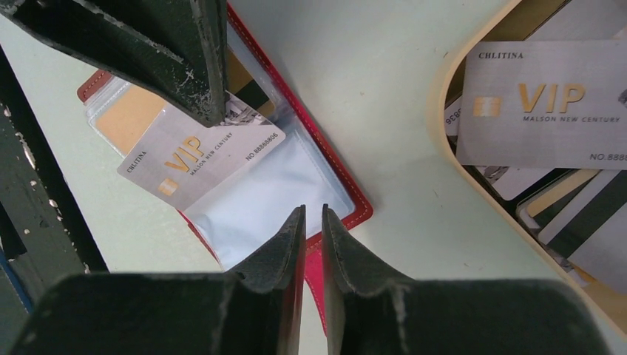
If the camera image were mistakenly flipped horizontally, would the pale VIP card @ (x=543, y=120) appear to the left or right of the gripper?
left
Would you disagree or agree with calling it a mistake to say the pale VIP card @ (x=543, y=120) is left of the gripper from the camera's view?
agree
